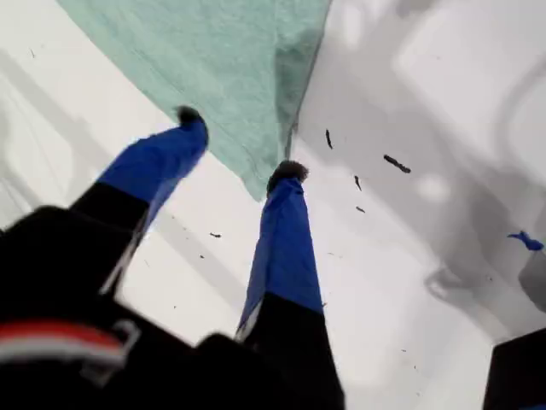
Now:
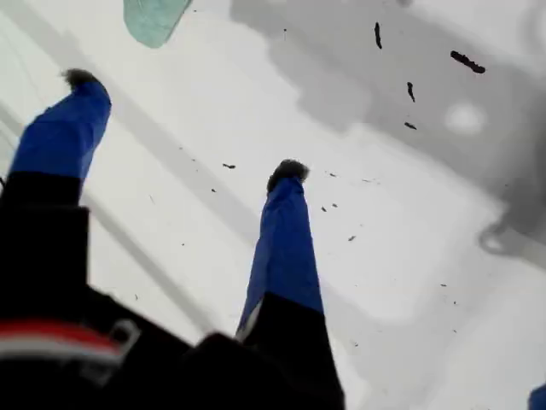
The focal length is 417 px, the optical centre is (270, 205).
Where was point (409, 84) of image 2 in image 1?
[356, 177]
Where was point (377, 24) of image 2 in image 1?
[327, 130]
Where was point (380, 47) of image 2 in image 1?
[332, 148]
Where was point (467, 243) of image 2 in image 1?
[417, 311]
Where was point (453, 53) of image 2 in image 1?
[385, 156]
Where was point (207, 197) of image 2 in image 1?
[196, 262]
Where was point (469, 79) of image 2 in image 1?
[400, 176]
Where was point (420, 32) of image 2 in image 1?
[361, 137]
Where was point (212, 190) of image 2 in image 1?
[201, 257]
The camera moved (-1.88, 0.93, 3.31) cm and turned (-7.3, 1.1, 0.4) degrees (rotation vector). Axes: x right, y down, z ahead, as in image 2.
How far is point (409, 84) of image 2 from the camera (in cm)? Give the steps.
Match in image 1: (356, 177)
Lens distortion: small
Without the rotation = (356, 177) rotated by (7.3, -1.1, -0.4) degrees = (349, 122)
Parallax in x = 349 - 409 = -60 px
Pixels from centre = 349 - 270 = 79 px
Depth = (focal length * move right - pixels from centre * move ahead) / parallax = (417 * (-1.88) - 79 * 3.31) / (-60) = (-783.96 - 261.49) / (-60) = -1045.45 / (-60) = 17.4 cm
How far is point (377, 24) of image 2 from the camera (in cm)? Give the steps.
Match in image 1: (327, 130)
Lens distortion: small
Without the rotation = (327, 130) rotated by (7.3, -1.1, -0.4) degrees = (320, 73)
Parallax in x = 320 - 377 = -57 px
Pixels from centre = 320 - 270 = 50 px
Depth = (focal length * move right - pixels from centre * move ahead) / parallax = (417 * (-1.88) - 50 * 3.31) / (-57) = (-783.96 - 165.5) / (-57) = -949.46 / (-57) = 16.7 cm
